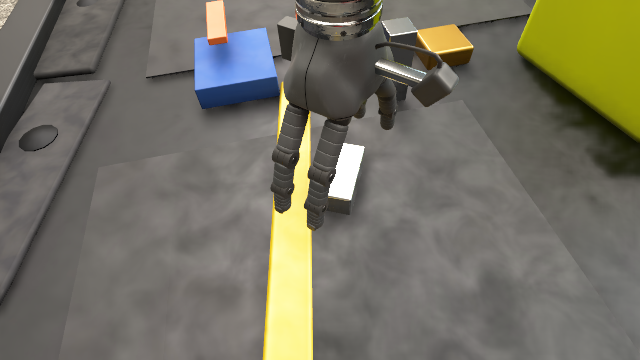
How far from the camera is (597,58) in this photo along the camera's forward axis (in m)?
0.51

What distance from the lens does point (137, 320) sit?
0.38 m

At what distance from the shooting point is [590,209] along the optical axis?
0.45m

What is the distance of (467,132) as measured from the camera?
1.713 feet

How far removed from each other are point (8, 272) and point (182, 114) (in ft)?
1.00

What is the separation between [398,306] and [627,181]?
0.35 metres

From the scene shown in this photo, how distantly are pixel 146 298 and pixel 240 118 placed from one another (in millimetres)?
296

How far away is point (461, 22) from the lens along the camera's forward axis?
0.70 metres

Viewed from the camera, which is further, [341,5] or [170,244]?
[170,244]

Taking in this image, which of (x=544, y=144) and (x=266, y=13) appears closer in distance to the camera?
(x=544, y=144)

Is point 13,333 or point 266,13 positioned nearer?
point 13,333

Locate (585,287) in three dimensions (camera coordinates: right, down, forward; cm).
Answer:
(27.9, 11.3, 38.0)

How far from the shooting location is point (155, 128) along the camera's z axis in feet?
1.87

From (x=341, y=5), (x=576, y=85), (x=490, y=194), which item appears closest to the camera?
(x=341, y=5)

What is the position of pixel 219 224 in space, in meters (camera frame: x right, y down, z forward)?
(-0.124, 0.055, 0.447)

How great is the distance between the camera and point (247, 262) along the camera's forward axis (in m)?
0.41

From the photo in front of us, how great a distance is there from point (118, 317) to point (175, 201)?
0.15m

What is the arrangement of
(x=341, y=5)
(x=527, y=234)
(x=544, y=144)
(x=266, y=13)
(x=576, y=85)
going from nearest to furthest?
(x=341, y=5), (x=527, y=234), (x=544, y=144), (x=576, y=85), (x=266, y=13)

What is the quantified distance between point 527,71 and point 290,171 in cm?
51.3

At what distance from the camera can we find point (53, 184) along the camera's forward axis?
496mm

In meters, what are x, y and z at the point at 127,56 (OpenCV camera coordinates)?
(-0.370, -0.238, 0.695)

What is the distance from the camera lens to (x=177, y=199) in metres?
0.47

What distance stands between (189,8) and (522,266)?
78.8 cm
